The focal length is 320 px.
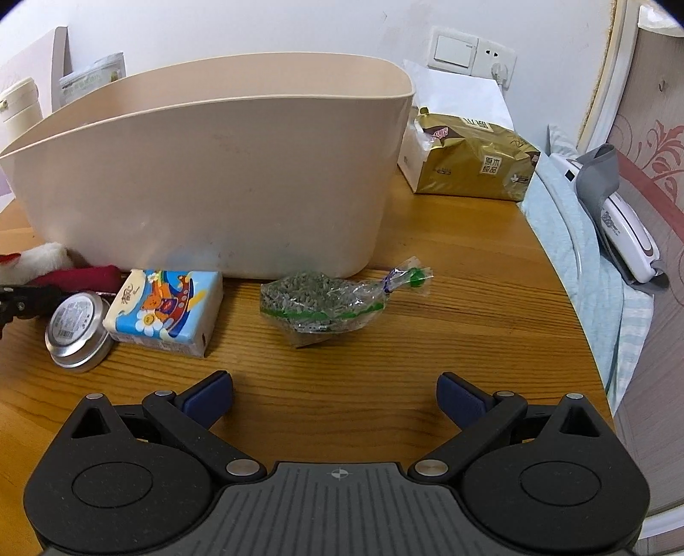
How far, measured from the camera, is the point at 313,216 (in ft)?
0.489

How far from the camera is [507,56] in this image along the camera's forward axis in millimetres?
406

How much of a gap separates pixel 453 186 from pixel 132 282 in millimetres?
276

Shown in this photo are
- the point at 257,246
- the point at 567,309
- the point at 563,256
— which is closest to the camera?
the point at 257,246

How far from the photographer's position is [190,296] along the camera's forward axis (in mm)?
159

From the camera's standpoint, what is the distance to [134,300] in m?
0.155

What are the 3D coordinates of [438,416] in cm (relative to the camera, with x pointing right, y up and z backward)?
(5.0, -5.8, -14.8)

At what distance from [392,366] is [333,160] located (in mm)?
106

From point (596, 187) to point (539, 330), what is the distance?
0.305 m

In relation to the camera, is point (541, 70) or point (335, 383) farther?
point (541, 70)

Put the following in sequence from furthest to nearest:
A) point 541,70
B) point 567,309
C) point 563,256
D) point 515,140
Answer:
point 541,70 → point 563,256 → point 515,140 → point 567,309

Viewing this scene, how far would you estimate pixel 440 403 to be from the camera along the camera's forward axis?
0.436 feet

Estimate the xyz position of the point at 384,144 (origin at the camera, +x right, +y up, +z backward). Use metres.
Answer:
(0.019, 0.067, -0.125)

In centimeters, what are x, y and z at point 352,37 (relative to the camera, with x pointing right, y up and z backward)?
(2.2, 46.4, -42.1)

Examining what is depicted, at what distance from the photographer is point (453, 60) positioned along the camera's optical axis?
43.4 centimetres

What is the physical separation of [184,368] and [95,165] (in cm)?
11.7

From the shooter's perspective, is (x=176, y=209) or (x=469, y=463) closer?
(x=469, y=463)

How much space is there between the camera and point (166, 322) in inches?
5.80

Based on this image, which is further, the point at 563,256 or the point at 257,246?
the point at 563,256

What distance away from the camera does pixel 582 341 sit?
0.600 feet

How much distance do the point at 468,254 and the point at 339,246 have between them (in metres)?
0.118

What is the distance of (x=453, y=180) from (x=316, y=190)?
0.618ft

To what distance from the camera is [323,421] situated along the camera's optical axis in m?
0.144
